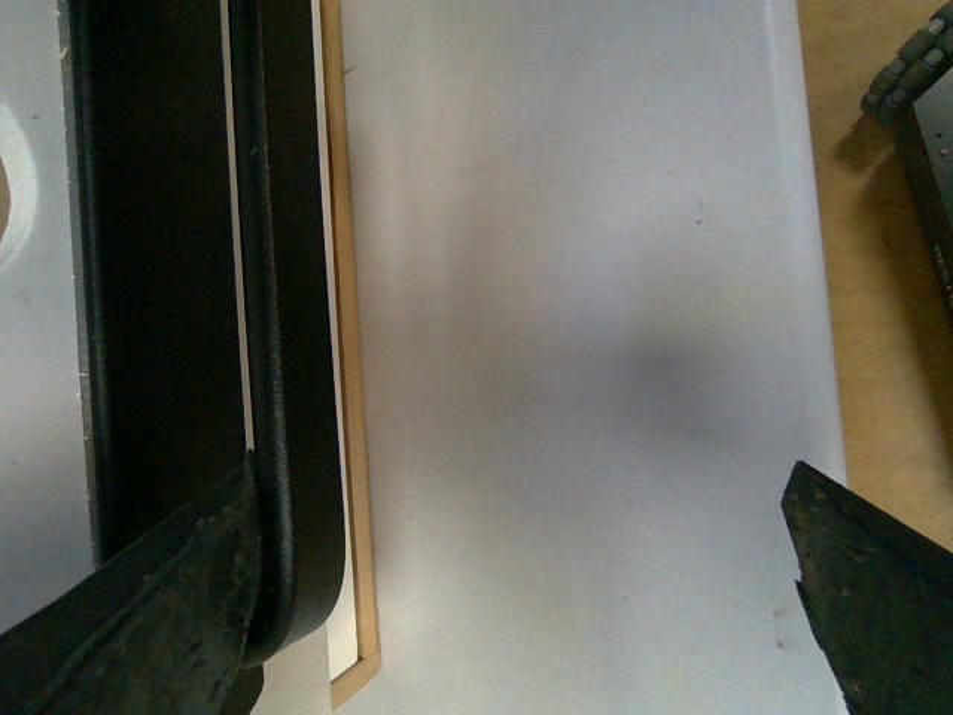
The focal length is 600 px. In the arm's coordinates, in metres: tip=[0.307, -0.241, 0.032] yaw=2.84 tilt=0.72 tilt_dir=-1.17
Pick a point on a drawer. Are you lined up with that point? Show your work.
Drawer: at (30, 447)
Going straight down, the gripper lands at: (674, 429)
Error right in the picture ~ -0.070 m
Error up in the picture ~ 0.006 m (measured in the arm's xy plane; from this camera angle, the point appears below the landing spot)
Picture right, in the arm's axes = (cos(yaw), sin(yaw)) = (cos(2.84), sin(2.84)) = (-0.955, 0.297)
Picture up, in the arm's axes = (-sin(yaw), cos(yaw)) = (-0.297, -0.955)
Move = error right * picture right + error up * picture up = -0.070 * (-0.955, 0.297) + 0.006 * (-0.297, -0.955) = (0.065, -0.027) m
Target = tip + move = (0.307, -0.241) + (0.065, -0.027) = (0.372, -0.268) m
Length of the move = sqrt(0.065**2 + (-0.027)**2) = 0.070 m
Lined up (within 0.02 m)? 0.070 >= 0.02, so no
